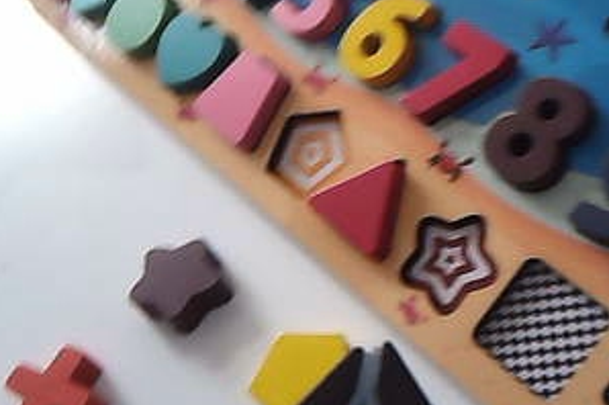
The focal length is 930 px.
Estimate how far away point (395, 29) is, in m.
0.33
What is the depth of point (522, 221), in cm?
29.6
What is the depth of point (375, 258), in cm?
30.9
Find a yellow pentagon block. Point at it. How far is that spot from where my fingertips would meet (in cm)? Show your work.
Where the fingertips would meet: pixel (371, 374), depth: about 13.7 cm
Yellow pentagon block: pixel (303, 356), depth: about 29.8 cm
Ahead = object depth - fingertip depth = 29.8 - 13.7 = 16.1 cm
Right of the fingertips: about -3.2 cm
Down from the fingertips: about 2.2 cm
Distance = sqrt(ahead^2 + right^2 + down^2) = sqrt(16.1^2 + (-3.2)^2 + 2.2^2) = 16.6 cm
